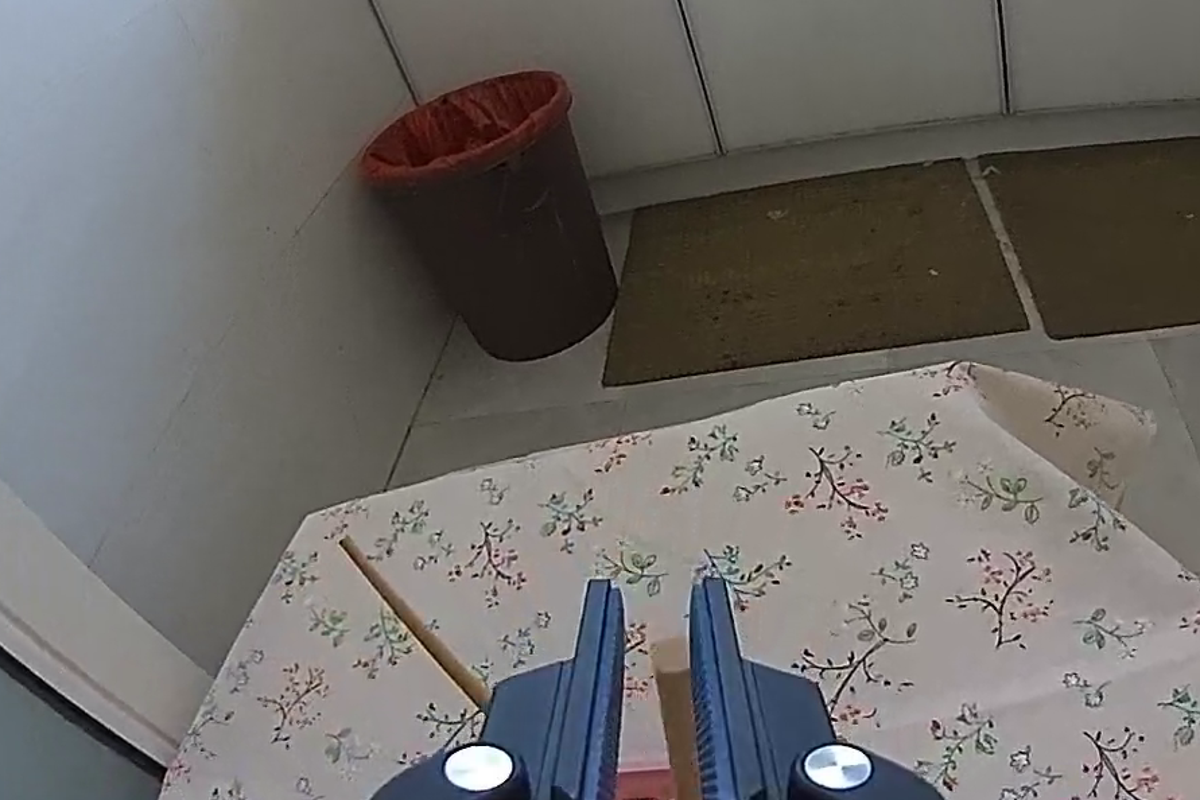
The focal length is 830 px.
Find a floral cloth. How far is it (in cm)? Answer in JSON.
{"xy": [927, 546], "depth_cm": 40.7}
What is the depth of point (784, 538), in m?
0.429
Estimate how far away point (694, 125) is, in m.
1.097
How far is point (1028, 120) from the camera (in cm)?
103.4
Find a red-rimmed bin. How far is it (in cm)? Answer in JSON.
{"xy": [478, 174], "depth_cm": 84.8}
